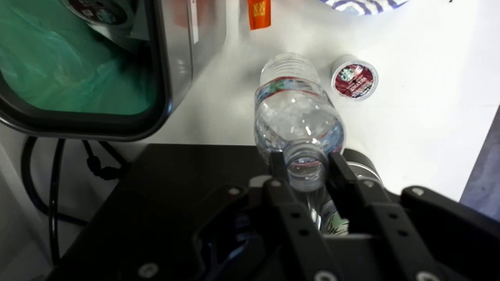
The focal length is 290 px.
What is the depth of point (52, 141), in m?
0.447
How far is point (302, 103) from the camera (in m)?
0.189
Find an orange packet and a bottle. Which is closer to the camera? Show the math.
Orange packet: at (261, 18), depth ≈ 30.8 cm
Bottle: at (299, 126), depth ≈ 18.1 cm
Compare the depths: 18.1 < 30.8
Closer: bottle
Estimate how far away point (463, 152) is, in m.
0.406
